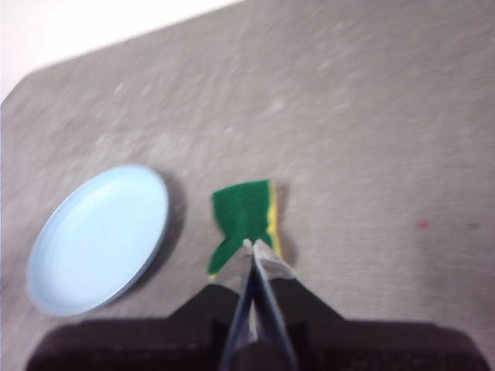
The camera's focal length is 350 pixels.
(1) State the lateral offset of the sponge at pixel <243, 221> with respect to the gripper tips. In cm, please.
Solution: left by 1.0
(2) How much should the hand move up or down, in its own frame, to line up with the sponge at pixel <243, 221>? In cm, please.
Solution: down by 8.5
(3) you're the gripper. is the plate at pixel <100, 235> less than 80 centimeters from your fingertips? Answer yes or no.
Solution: Yes
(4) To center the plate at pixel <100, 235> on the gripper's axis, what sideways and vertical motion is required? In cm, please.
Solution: left by 19.5, down by 15.1
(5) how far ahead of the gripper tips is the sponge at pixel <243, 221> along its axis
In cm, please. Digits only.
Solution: 19.0
